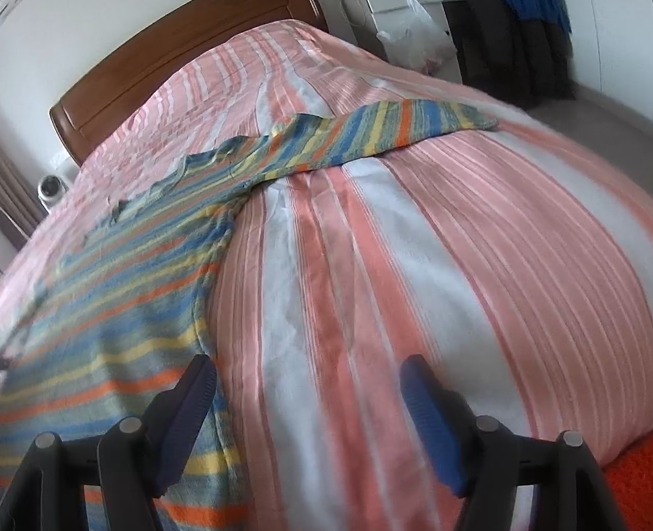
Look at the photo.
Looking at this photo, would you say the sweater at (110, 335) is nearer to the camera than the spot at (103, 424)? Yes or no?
no

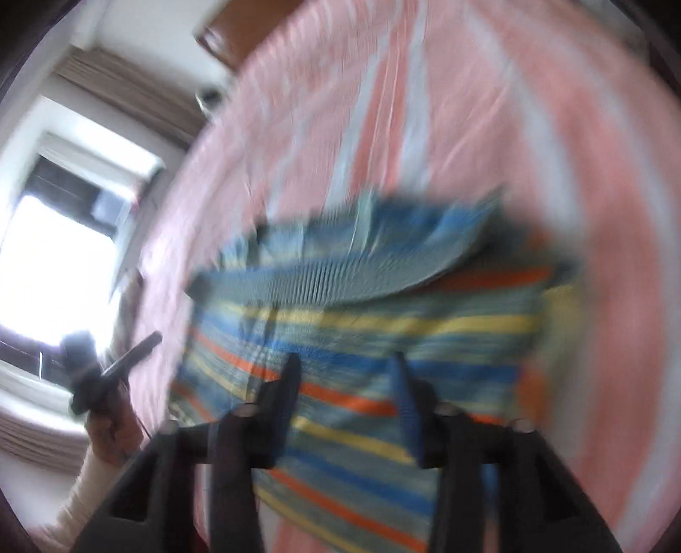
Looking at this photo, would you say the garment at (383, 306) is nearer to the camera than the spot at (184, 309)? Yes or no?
yes

